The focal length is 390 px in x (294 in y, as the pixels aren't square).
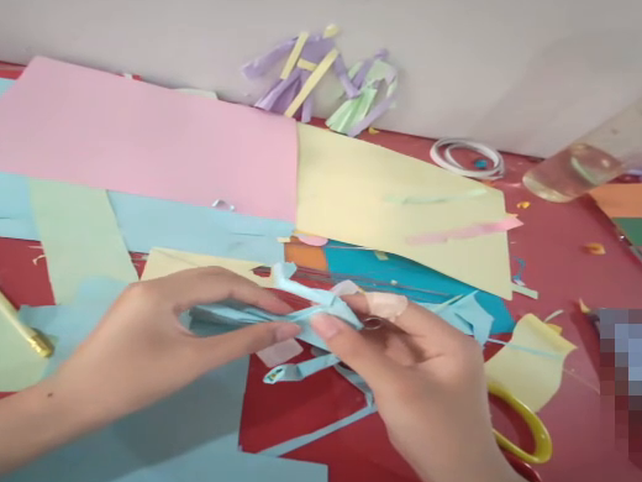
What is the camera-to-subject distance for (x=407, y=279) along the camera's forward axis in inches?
14.68

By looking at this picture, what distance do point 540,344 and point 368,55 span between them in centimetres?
40.9

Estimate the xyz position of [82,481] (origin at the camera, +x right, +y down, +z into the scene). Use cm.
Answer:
(-12.7, 17.3, 18.0)

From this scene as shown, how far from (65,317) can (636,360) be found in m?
0.492

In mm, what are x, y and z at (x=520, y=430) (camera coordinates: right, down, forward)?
(142, 186, 316)

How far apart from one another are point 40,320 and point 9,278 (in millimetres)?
49

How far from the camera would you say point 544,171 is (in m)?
0.567

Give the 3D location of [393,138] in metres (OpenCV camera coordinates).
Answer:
(0.088, -0.176, 0.547)

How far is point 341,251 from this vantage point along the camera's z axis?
36.5cm

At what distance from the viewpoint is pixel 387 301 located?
0.714 ft

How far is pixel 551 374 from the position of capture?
0.354 m

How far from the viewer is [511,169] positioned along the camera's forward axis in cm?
59.2

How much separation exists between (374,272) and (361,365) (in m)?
0.174

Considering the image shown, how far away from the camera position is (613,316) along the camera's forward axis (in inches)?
16.48

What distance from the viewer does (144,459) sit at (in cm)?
19.9

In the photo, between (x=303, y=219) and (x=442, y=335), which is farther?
(x=303, y=219)

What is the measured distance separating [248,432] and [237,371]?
4.8 cm

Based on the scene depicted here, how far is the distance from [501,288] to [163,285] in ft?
1.127

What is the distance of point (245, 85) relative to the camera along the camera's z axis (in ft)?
1.471
